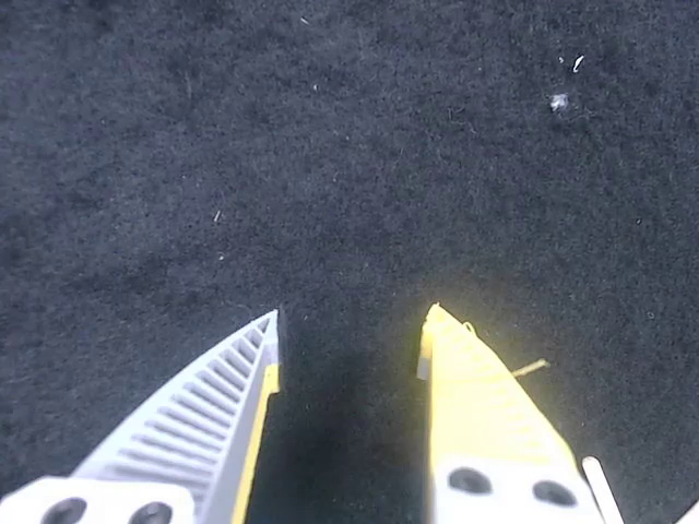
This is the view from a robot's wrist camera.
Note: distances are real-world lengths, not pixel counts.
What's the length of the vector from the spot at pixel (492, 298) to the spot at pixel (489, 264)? About 1.1cm
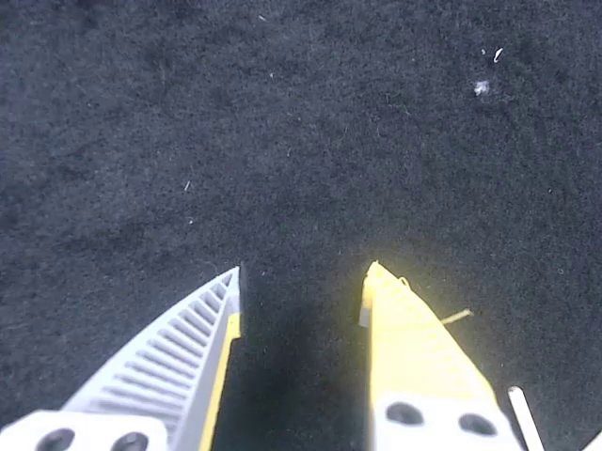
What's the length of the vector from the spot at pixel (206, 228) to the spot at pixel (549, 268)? About 14.6cm
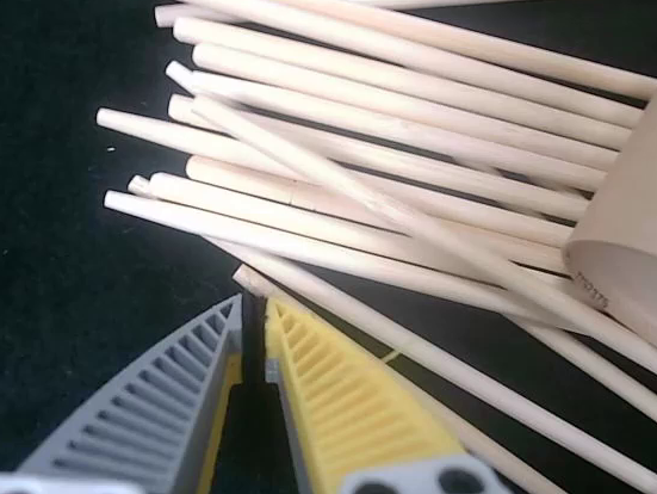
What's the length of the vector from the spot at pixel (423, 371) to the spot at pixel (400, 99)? About 6.8cm
